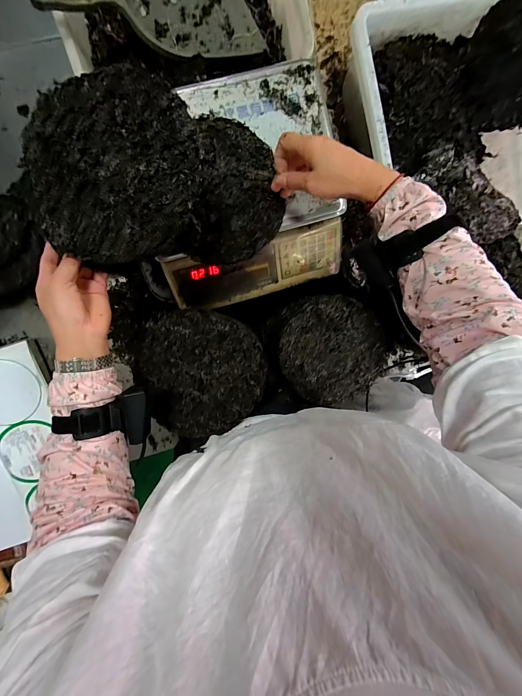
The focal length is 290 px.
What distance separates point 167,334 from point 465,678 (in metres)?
0.441

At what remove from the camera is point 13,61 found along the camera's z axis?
635 mm

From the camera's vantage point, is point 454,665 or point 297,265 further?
point 297,265

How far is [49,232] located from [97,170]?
3.63 inches

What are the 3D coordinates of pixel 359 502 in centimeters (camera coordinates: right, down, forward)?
(7.6, 12.0, 22.3)

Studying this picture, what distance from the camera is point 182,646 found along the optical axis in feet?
0.547

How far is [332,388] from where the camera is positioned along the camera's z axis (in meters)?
0.564

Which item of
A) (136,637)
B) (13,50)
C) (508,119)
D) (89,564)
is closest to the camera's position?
(136,637)

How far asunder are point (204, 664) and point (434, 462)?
0.196 m

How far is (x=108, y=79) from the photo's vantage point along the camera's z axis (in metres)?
0.306

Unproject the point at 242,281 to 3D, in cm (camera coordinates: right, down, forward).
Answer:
(-3.4, -12.5, 54.1)

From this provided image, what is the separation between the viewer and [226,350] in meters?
0.454

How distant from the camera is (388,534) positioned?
7.68 inches

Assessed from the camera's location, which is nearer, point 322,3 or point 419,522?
point 419,522

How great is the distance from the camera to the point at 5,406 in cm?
69.6

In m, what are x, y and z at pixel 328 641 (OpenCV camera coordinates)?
(0.036, 0.157, 0.154)

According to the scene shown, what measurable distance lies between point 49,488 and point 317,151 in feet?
1.599

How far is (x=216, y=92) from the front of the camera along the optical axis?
0.427 meters

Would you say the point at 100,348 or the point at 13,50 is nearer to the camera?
the point at 100,348

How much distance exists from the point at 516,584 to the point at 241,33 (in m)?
0.812

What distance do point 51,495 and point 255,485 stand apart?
8.96 inches

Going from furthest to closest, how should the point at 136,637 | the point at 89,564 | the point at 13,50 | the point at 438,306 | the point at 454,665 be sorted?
the point at 13,50, the point at 438,306, the point at 89,564, the point at 136,637, the point at 454,665

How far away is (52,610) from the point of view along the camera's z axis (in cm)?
20.9
